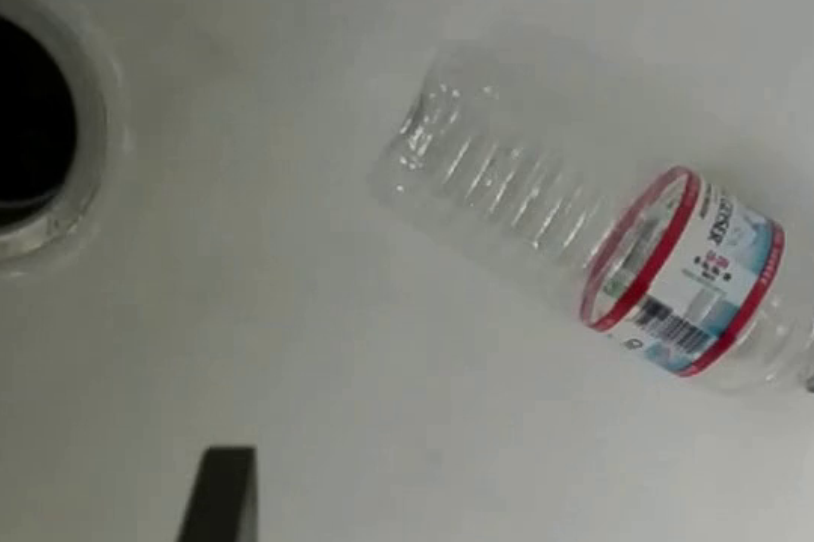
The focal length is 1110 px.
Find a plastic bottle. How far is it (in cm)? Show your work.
Position in the image: (648, 256)
Endpoints: (595, 329), (694, 172)
Size in pixels = sqrt((694 - 595)^2 + (329 - 172)^2) = 186 px
Actual size: about 6.4 cm
Depth = focal length * actual size / size in pixels = 1110 * 6.4 / 186 = 38.2 cm
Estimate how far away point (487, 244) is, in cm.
43.5
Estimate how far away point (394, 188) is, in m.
0.431
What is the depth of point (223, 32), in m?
0.418
